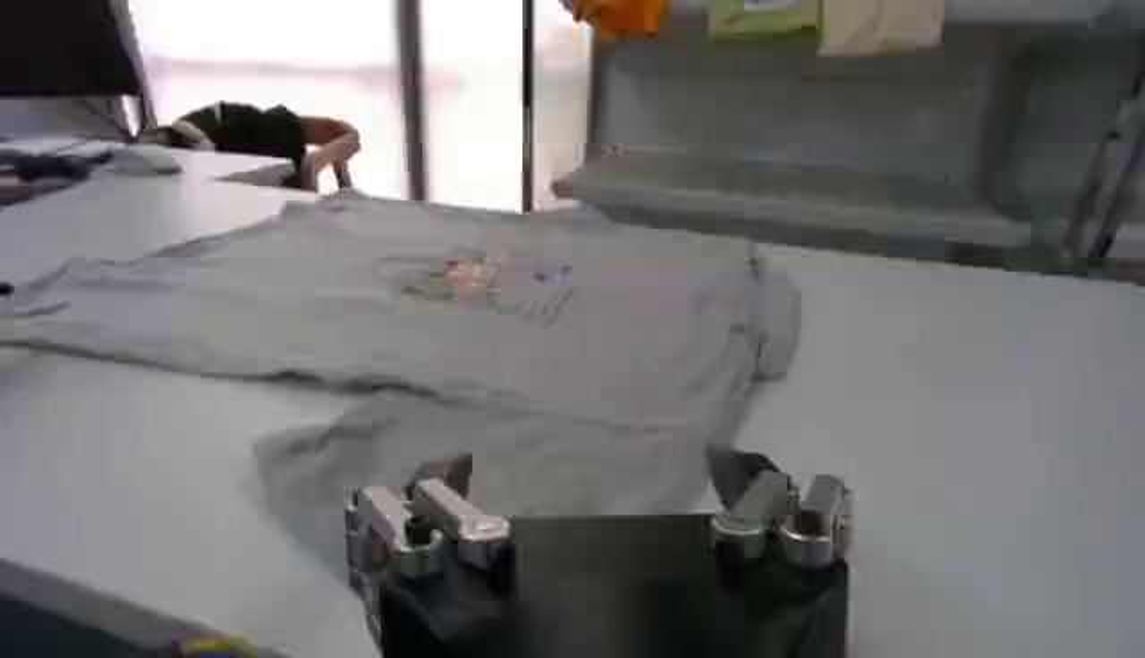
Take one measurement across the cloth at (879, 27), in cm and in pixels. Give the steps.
Actual span ≈ 19.2 cm
Edge pixels: (822, 27), (941, 27)
Span in the image = 941 - 822 = 119 px
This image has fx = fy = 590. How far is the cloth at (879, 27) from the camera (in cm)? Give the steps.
Depth = focal length · actual span / span in the image = 590 · 19.2 / 119 = 95.2 cm
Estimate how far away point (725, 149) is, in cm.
150.8
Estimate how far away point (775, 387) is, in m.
0.38
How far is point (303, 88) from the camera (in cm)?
209.8
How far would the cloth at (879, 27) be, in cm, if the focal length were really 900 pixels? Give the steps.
Depth = focal length · actual span / span in the image = 900 · 19.2 / 119 = 145.2 cm
